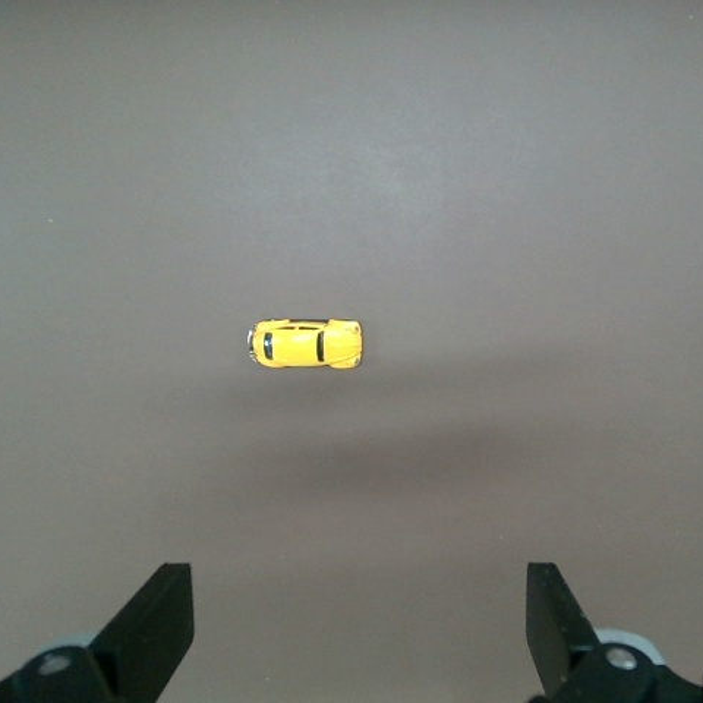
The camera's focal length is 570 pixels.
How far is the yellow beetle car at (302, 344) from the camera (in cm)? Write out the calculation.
Real size ≈ 10.9 cm
Edges: (248, 344), (361, 344)
Size in the image = 361 − 248 = 113 px
Depth = focal length × real size / size in the image = 570 × 10.9 / 113 = 55.0 cm
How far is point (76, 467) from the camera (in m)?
0.586
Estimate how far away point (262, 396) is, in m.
0.578
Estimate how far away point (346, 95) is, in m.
0.529
